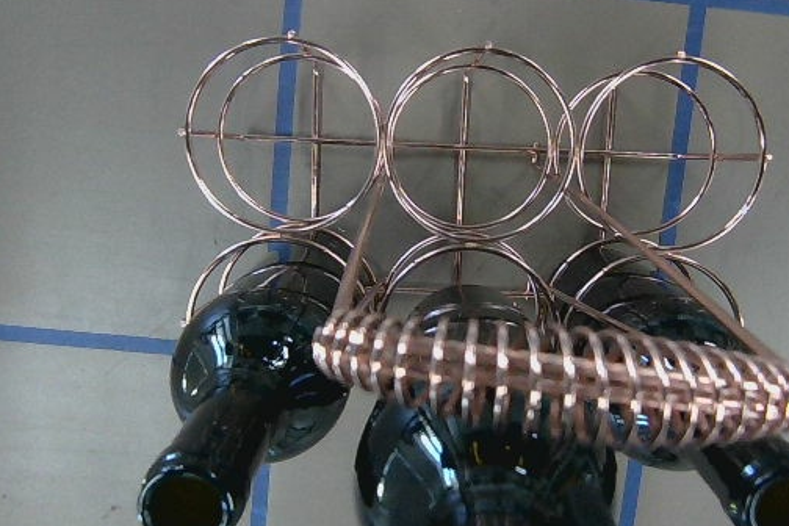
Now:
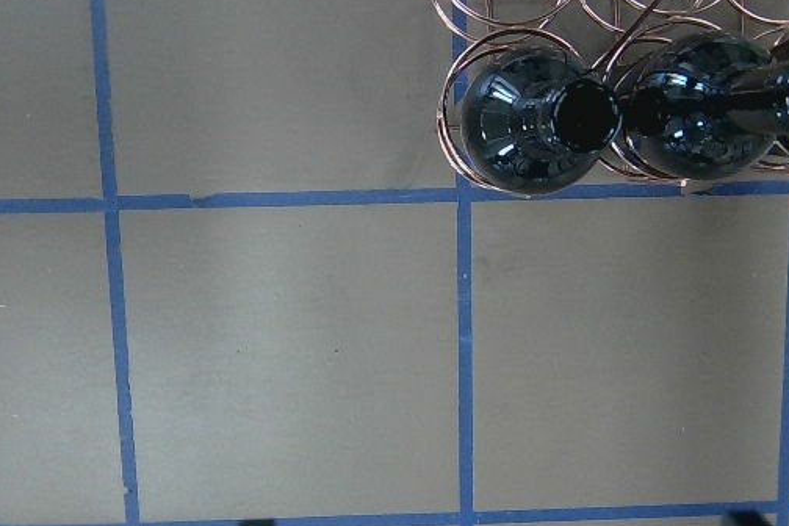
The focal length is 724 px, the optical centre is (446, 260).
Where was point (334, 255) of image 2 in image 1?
[116, 406]
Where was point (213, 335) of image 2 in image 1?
out of view
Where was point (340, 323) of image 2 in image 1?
[117, 479]
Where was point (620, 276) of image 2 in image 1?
hidden
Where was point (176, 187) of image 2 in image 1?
out of view
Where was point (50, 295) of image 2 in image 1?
out of view
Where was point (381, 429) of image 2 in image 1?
out of view
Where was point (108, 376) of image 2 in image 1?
out of view
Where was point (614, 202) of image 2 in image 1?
hidden
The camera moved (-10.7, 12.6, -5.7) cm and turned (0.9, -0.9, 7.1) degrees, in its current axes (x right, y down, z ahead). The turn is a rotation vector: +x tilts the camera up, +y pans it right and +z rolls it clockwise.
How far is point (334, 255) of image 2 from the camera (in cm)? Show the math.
Match in image 1: (116, 406)
Lens distortion: small
Without the rotation = (116, 406) rotated by (-0.9, 0.9, -7.1) degrees = (150, 456)
Disparity in y = 456 - 255 = 201 px
Pixels from centre = 456 - 260 = 196 px
Depth = (focal length * move down - pixels from centre * move ahead) / disparity = (724 * 12.6 - 196 * (-5.7)) / 201 = (9122.4 - (-1117.2)) / 201 = 10239.6 / 201 = 50.9 cm
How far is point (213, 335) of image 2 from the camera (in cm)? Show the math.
Match in image 1: out of view, so can't triangulate
Estimated depth ≈ 51.4 cm
